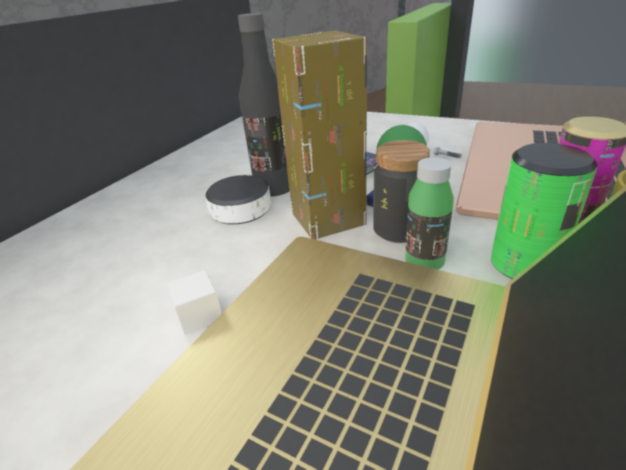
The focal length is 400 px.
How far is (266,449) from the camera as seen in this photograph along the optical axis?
0.864 ft

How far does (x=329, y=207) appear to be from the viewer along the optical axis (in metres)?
0.470

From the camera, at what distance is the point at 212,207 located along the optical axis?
1.715 ft

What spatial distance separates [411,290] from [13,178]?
0.538 meters

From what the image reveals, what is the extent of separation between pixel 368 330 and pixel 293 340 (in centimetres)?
6.5

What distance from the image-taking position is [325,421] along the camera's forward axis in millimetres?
277

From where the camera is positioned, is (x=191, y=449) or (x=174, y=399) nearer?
(x=191, y=449)

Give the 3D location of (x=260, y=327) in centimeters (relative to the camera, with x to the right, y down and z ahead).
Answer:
(-4.7, 8.1, 35.6)

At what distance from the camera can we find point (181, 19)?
0.741 metres

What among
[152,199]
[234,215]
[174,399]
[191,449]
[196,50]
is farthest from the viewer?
[196,50]

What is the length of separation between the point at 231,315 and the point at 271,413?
11.1cm

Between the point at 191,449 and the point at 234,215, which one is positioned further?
the point at 234,215

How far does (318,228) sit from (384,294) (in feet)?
0.433

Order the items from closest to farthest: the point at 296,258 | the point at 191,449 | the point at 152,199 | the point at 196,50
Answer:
the point at 191,449 → the point at 296,258 → the point at 152,199 → the point at 196,50

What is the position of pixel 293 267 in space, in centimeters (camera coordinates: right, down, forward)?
(-2.1, 3.4, 42.4)

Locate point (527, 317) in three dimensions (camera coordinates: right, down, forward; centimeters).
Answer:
(15.7, 6.0, 29.6)

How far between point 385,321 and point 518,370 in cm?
11.4

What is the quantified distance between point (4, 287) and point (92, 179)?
0.245 m

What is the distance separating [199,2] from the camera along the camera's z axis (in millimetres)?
769

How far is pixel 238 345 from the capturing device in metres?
0.340

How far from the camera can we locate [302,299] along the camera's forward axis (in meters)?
0.382

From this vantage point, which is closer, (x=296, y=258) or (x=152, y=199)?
(x=296, y=258)

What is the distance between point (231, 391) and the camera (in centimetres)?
30.3
